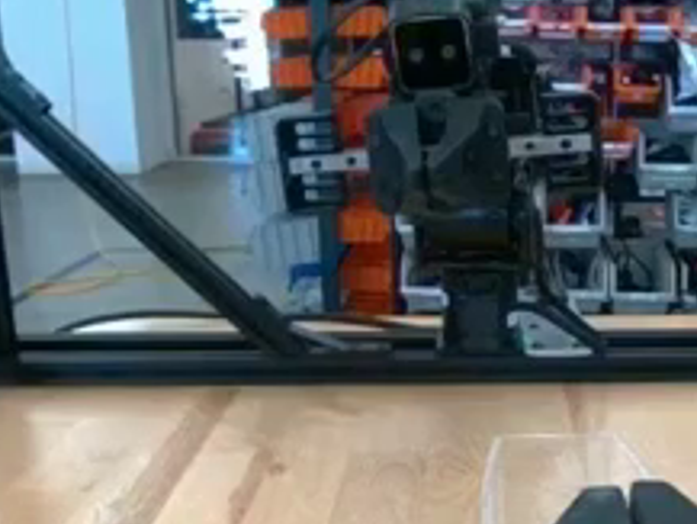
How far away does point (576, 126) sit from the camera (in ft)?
1.938

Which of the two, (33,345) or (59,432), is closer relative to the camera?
(59,432)

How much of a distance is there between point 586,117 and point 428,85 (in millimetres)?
92

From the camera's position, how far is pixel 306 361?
0.766 metres

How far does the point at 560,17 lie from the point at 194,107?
11.286ft

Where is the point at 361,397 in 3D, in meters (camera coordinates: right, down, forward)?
(0.011, 0.096, 0.731)

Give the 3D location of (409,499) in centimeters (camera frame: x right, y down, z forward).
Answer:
(3.5, 13.3, 56.7)

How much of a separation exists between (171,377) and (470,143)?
32.6cm

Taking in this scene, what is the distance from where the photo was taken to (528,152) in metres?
0.588

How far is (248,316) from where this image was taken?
76.4cm

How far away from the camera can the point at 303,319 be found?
2.914 ft

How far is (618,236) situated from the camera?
2.245 m

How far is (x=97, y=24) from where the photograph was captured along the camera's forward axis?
5.218 m

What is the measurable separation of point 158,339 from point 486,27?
1.230ft

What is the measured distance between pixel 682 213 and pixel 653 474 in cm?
169.9

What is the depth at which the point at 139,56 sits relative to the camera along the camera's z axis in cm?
525.8

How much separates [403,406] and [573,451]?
0.134 metres

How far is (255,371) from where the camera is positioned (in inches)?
30.34

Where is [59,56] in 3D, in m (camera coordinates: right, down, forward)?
(-1.350, -0.971, 5.303)
